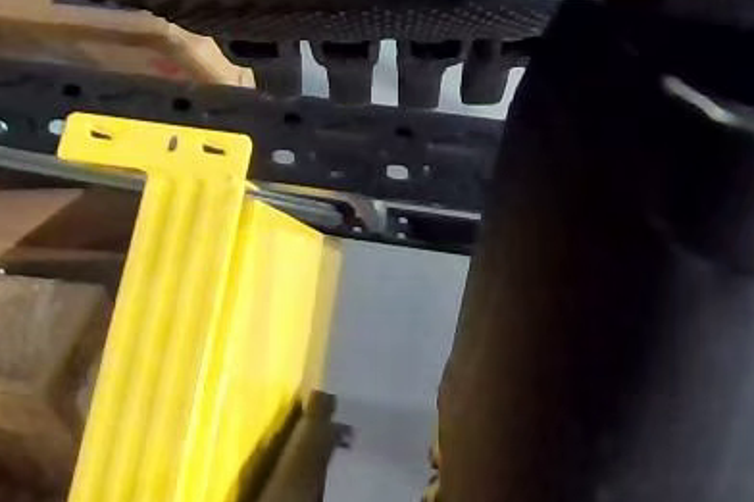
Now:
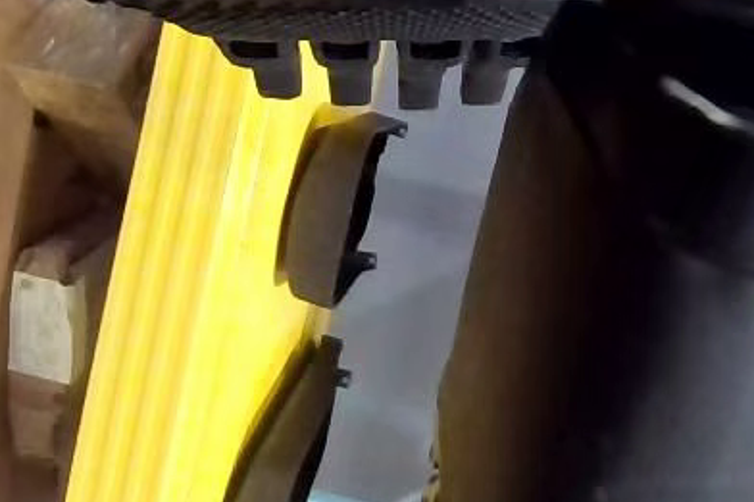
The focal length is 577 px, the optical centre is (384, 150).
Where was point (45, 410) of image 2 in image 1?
out of view
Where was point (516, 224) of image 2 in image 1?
on the gripper
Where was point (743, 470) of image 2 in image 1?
moved
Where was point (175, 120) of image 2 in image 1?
[108, 489]
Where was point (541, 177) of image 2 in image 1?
on the gripper
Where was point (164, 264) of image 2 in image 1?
out of view
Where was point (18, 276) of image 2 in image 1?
out of view
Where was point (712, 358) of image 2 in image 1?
on the gripper
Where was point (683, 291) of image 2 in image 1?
on the gripper
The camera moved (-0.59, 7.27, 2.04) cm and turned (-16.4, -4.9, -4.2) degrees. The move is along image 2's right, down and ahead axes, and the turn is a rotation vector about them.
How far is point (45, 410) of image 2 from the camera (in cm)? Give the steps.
Match in image 1: out of view, so can't triangulate
Estimated depth ≈ 52.2 cm
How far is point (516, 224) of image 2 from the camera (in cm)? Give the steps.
Match in image 1: it moves with the camera, so can't triangulate
Estimated depth ≈ 6.0 cm
